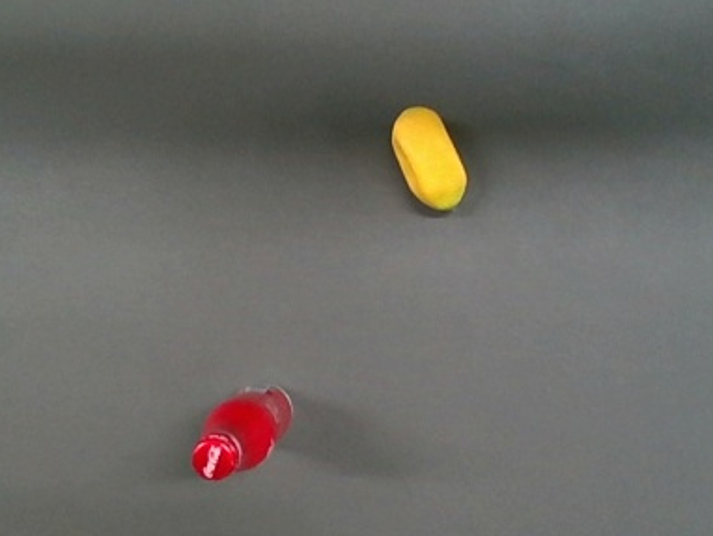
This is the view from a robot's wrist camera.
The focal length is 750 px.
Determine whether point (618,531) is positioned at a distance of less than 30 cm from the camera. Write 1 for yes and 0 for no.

0

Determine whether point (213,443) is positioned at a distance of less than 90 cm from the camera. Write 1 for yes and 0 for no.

1

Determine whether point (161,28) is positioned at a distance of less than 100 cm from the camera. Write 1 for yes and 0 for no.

1

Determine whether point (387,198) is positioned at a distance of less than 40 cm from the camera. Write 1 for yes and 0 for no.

0

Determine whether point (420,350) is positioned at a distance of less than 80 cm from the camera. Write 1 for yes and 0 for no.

1

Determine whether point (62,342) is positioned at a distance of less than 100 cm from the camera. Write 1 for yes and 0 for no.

1

